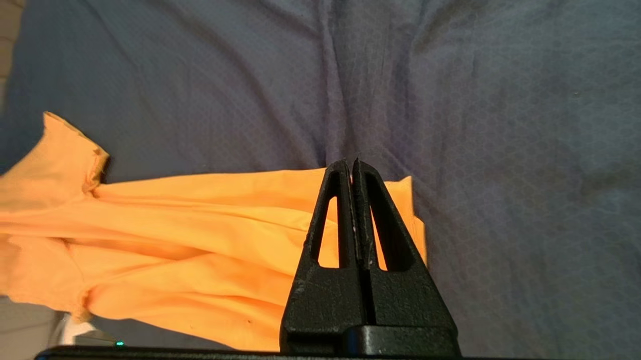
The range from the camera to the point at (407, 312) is 7.3 cm.
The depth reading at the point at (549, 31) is 25.5 cm.
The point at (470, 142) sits 25.8 cm from the camera.
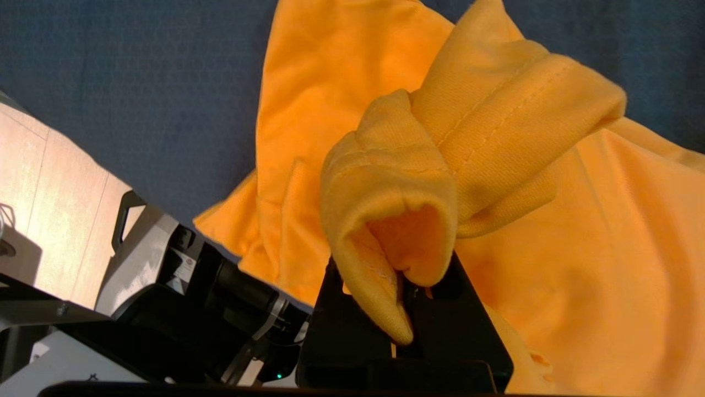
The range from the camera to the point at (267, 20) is 19.1 cm.
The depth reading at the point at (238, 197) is 20.1 cm.
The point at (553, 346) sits 15.2 cm from the camera.
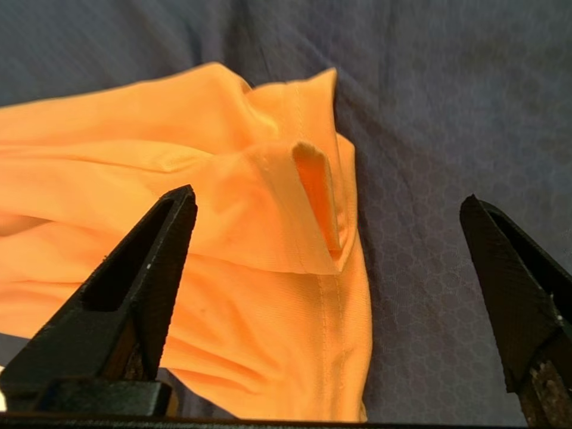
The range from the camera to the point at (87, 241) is 23.5 cm.
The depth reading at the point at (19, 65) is 29.3 cm.
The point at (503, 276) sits 9.2 cm from the camera.
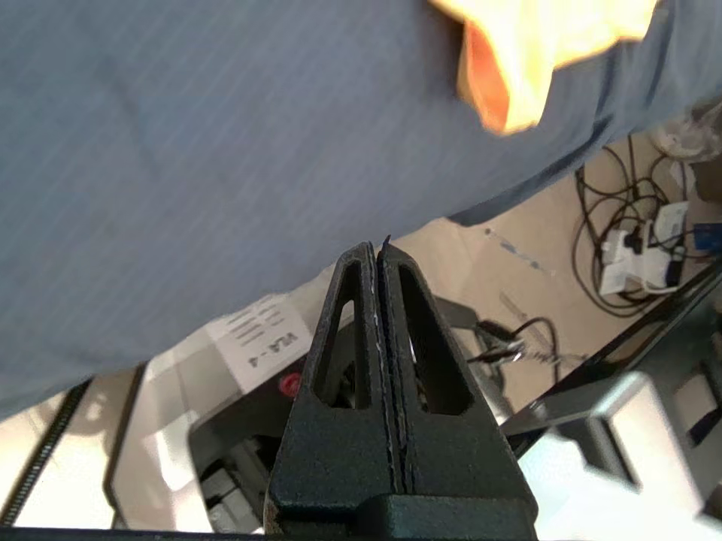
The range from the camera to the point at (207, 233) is 22.0 cm.
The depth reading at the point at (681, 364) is 41.2 cm.
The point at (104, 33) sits 18.3 cm from the camera.
